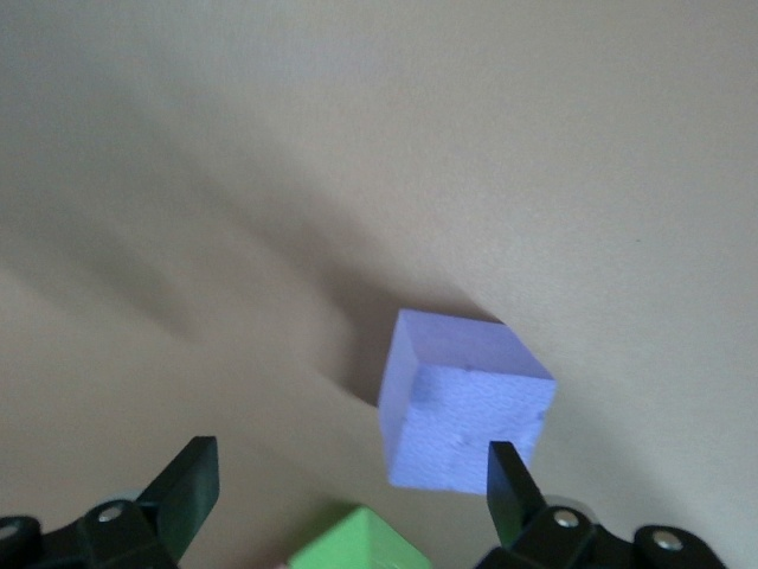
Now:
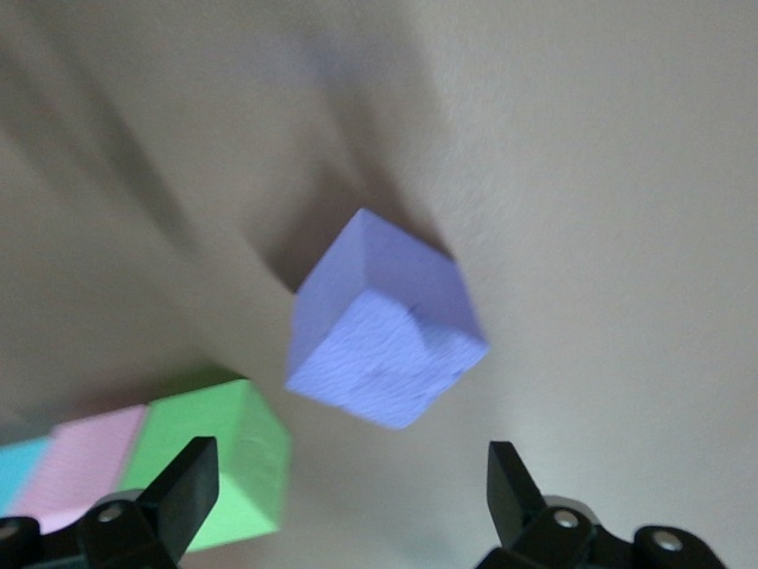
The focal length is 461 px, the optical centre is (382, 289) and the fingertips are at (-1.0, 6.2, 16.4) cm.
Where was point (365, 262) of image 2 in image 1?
[414, 346]
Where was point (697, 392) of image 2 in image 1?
out of view
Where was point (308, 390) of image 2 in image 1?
[412, 482]
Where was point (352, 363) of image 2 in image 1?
[437, 438]
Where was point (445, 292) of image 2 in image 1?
[497, 348]
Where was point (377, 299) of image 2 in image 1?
[431, 370]
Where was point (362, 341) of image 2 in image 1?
[437, 413]
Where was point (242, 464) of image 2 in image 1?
out of view
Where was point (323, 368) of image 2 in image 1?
[414, 453]
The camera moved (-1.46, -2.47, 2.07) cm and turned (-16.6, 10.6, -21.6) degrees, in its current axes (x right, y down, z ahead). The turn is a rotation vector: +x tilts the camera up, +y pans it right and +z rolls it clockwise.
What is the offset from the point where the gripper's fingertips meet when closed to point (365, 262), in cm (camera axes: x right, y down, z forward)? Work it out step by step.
Same point in image 1: (414, 346)
Lens distortion: small
With the camera's turn undone = (414, 346) rotated by (16.6, -10.6, 21.6) degrees = (332, 206)
Shift in y = 206 - 262 = -56 px
Pixels from centre = 206 - 289 = -83 px
Depth = (focal length * move down - pixels from centre * move ahead) / shift = (461 * (-2.47) - (-83) * 2.07) / (-56) = (-1138.67 - (-171.81)) / (-56) = -966.86 / (-56) = 17.3 cm
Right of the camera = (x - centre x) * depth / focal length = (365 - 382) * 17.3 / 461 = -0.6 cm
Down from the camera = (y - centre y) * depth / focal length = (262 - 289) * 17.3 / 461 = -1.0 cm
From the fingertips = (right, down, depth) - fingertips = (-0.6, -1.0, 17.3) - (-1.0, 6.2, 16.4) = (0.4, -7.2, 0.9) cm
Would closing now pinch that exact spot? no
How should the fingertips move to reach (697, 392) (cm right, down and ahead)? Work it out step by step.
Same point in image 1: out of view, so can't triangulate
Depth ≈ 29.5 cm
Right of the camera ≈ 20.4 cm
Down from the camera ≈ 6.7 cm
From the fingertips = (right, down, depth) - fingertips = (20.4, 6.7, 29.5) - (-1.0, 6.2, 16.4) = (21.4, 0.5, 13.1) cm
Would closing now pinch that exact spot? no
